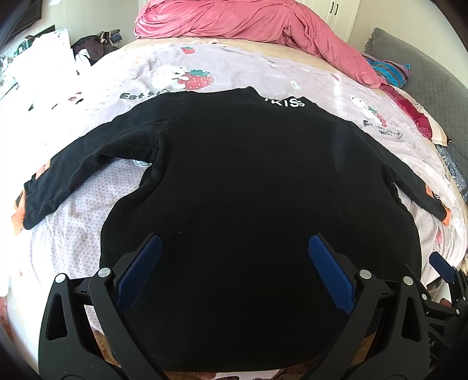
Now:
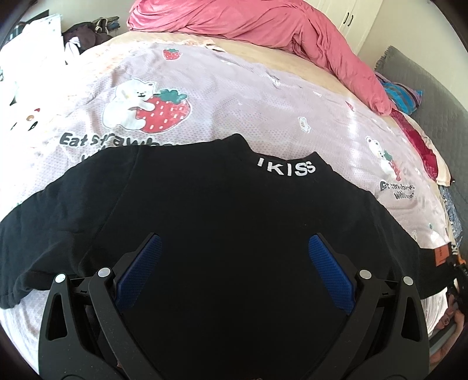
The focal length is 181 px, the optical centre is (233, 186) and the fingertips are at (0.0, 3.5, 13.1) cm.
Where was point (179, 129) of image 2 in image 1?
[210, 88]
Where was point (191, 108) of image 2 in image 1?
[214, 78]
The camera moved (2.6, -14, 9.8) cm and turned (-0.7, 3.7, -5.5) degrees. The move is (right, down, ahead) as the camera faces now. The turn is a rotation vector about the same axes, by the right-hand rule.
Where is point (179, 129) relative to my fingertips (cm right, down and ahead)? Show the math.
Match in image 1: (210, 88)
Lens distortion: too large to triangulate
Depth ~ 24.1 cm
Right of the camera ~ -7.7 cm
Down from the camera ~ -8.2 cm
From the fingertips = (right, down, depth) - fingertips = (-7.7, -8.2, 24.1) - (0.0, 3.5, 13.1) = (-7.7, -11.7, 11.0) cm
Between the fingers? no
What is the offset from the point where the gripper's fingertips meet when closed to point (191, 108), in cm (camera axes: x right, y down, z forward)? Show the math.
Match in image 1: (214, 78)
Lens distortion: too large to triangulate
Depth ~ 27.0 cm
Right of the camera ~ -7.0 cm
Down from the camera ~ -12.7 cm
From the fingertips = (right, down, depth) - fingertips = (-7.0, -12.7, 27.0) - (0.0, 3.5, 13.1) = (-7.0, -16.2, 13.9) cm
Between the fingers? no
